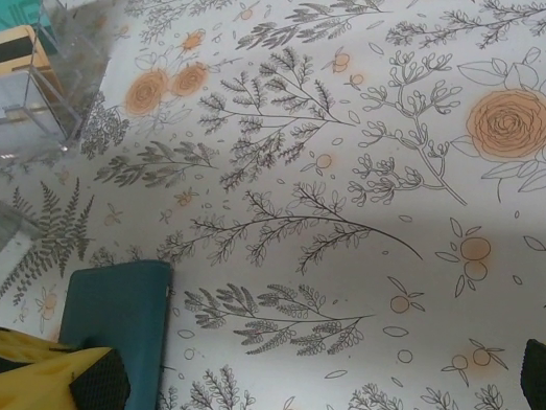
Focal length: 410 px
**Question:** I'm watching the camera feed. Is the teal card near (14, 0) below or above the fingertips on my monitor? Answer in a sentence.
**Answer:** In the picture, the teal card near (14, 0) is above the fingertips.

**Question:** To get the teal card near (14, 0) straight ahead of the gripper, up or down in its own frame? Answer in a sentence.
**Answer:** In the tool frame, the vertical direction toward the teal card near (14, 0) is up.

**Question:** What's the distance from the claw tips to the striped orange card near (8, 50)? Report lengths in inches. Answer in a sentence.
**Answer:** It measures 14.4in.

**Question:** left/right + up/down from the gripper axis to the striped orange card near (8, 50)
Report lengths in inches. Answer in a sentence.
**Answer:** It's 9.5in to the left and 2.0in up in the gripper's frame.

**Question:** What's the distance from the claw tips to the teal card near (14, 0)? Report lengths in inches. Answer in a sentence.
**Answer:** It measures 15.0in.

